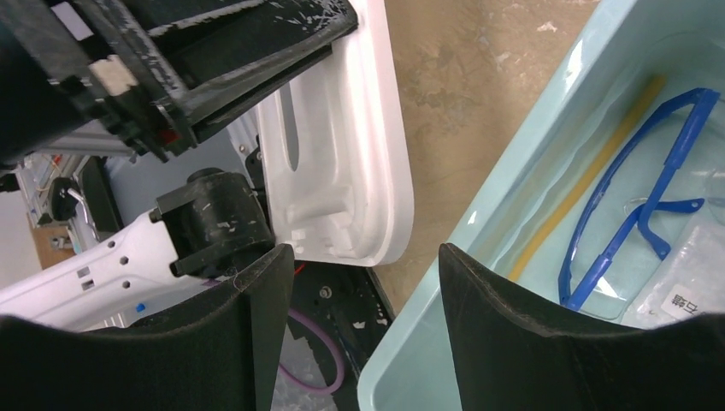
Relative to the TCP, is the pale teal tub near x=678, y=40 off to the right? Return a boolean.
True
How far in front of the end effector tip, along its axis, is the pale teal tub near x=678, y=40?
13.9 cm.
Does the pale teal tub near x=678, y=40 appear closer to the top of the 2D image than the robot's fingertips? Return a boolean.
True.
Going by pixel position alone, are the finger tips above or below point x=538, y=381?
Above.
